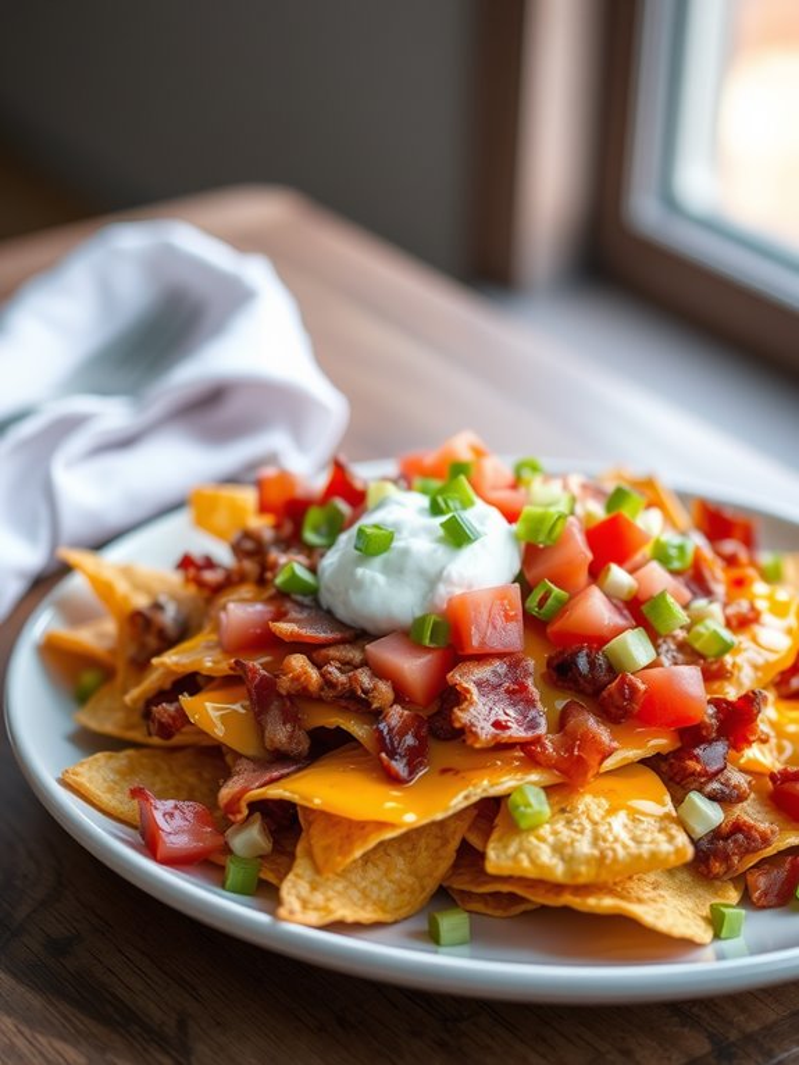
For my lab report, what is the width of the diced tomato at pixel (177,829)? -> 1.7 cm.
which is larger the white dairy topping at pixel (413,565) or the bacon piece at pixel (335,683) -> The white dairy topping.
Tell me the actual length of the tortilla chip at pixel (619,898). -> 6.9 cm.
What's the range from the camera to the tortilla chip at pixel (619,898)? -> 54.2 cm.
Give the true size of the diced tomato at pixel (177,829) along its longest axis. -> 2.5 cm.
